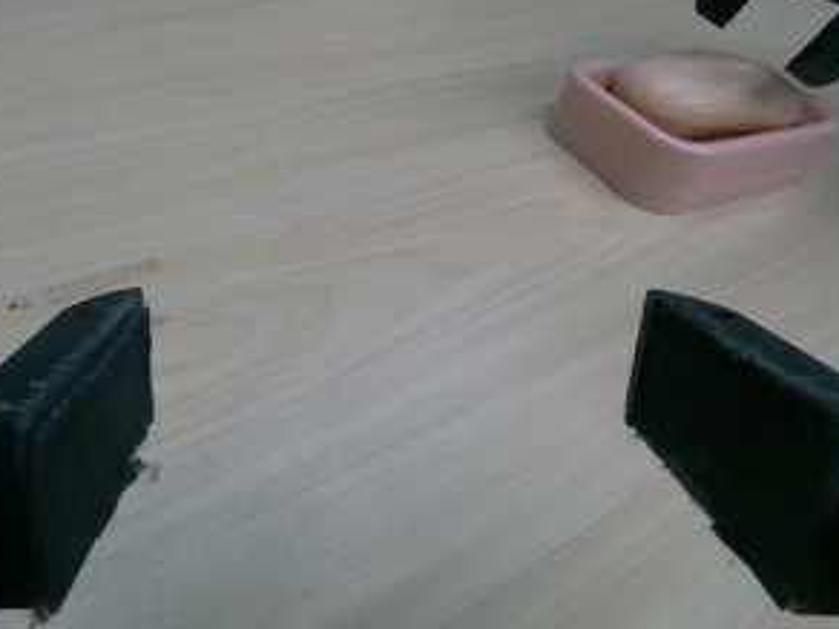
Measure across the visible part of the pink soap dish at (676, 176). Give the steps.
True size ≈ 13.1 cm
Opposite edges: (548, 120), (811, 170)
Size in the image = √((811 - 548)² + (170 - 120)²) = 268 px
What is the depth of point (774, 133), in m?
0.281
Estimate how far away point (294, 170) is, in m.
0.276
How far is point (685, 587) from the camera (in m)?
0.165
